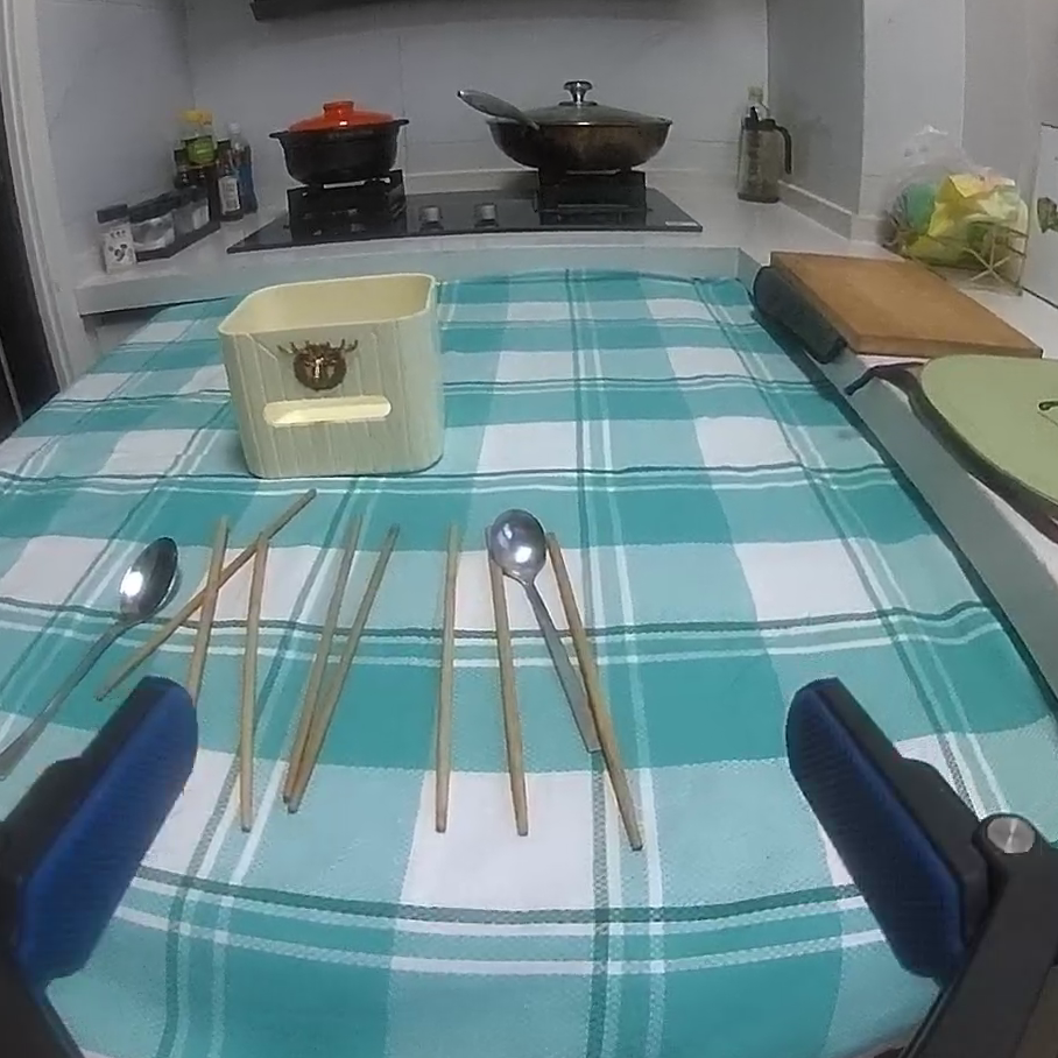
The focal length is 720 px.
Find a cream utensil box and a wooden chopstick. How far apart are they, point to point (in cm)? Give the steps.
Cream utensil box: at (336, 365), depth ≈ 50.4 cm
Wooden chopstick: at (575, 622), depth ≈ 39.4 cm
Gap across the image ≈ 22.5 cm
Depth gap = 50.4 − 39.4 = 11.0 cm
Straight-line distance = √(gap across the image² + depth gap²) = √(22.5² + 11.0²) = 25.0 cm
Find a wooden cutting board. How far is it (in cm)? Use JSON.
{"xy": [893, 307], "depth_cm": 63.0}
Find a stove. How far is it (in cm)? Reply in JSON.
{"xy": [601, 202], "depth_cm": 114.7}
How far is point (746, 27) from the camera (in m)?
1.24
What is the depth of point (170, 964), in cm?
21.6
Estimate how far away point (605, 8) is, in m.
1.25
